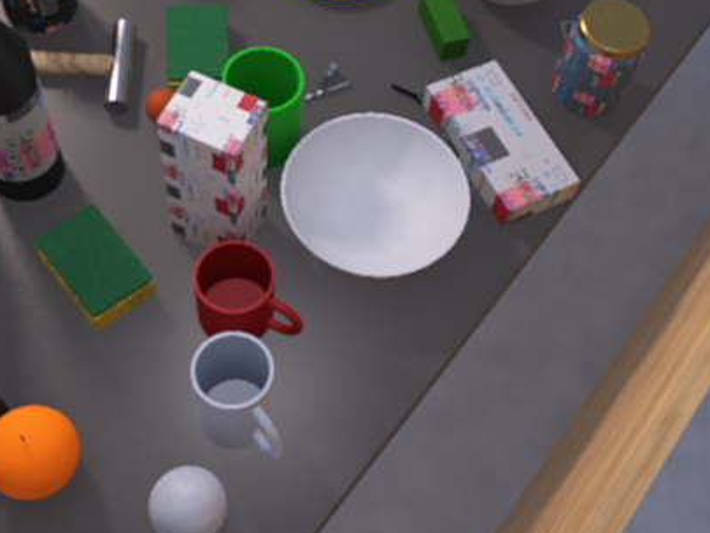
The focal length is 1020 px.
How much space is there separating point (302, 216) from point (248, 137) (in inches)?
7.05

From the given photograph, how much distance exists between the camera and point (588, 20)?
1.076 metres

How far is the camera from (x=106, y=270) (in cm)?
98.8

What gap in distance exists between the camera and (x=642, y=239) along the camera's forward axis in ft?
6.588

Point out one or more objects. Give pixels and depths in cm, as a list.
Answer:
- mug (237, 288): 102.5 cm
- bowl (376, 195): 108.8 cm

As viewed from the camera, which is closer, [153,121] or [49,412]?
[49,412]

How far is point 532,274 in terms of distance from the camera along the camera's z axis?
1.952m

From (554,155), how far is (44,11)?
0.577 metres

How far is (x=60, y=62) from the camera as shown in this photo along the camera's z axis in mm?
1108

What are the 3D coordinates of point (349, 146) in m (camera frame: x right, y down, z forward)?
(-0.006, -0.128, 1.087)

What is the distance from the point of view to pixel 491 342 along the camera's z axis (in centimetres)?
188.0

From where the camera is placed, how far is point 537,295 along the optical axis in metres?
1.932

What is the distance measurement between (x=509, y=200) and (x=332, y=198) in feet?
0.612

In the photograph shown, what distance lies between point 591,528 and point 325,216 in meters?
0.503

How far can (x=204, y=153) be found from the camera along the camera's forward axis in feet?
2.903

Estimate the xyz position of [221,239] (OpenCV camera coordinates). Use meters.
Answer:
(-0.132, -0.027, 1.014)
